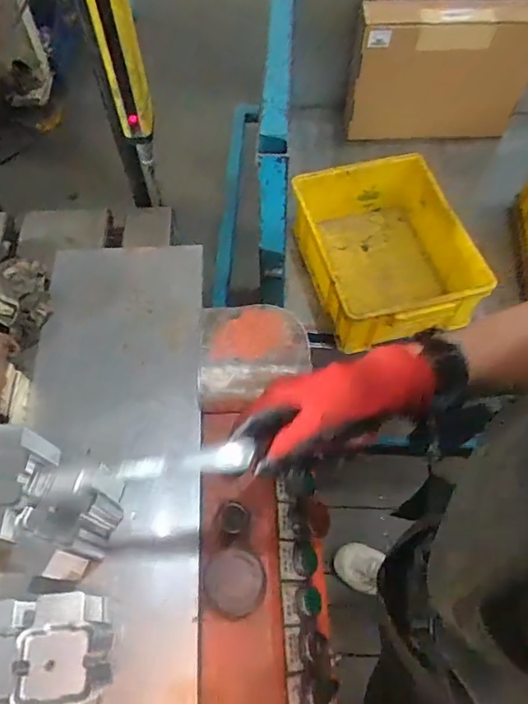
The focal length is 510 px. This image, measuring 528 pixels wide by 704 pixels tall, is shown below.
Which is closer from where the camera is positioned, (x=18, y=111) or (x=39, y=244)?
(x=39, y=244)

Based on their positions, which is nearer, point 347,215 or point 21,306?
point 21,306

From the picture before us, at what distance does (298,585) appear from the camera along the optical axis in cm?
53.0

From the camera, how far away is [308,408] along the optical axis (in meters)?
0.369

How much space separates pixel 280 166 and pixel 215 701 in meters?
0.564

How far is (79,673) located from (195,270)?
462 mm

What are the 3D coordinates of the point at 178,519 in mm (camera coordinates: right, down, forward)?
(-87, 170, 524)

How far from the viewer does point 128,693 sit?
1.518 ft

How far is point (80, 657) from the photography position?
0.418m

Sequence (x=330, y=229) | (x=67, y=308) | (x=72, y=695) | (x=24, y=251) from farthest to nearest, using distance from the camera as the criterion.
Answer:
1. (x=330, y=229)
2. (x=24, y=251)
3. (x=67, y=308)
4. (x=72, y=695)

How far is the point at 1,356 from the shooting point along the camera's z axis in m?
0.557

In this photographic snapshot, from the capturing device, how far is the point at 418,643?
1.350 ft

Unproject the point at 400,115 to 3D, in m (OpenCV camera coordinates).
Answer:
(0.305, -0.530, 1.154)

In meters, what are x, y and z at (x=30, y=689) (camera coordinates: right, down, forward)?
(-0.182, 0.264, 0.402)

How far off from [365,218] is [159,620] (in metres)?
0.846

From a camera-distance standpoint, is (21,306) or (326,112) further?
(326,112)

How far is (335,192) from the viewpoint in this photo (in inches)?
40.15

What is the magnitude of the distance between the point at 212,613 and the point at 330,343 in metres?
0.557

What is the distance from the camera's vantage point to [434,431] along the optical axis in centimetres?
40.5

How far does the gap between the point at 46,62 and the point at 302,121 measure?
65.19 inches

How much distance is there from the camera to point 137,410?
598mm

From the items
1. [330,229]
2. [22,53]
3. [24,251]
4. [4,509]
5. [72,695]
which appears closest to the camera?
[72,695]

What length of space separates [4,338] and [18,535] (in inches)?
8.84
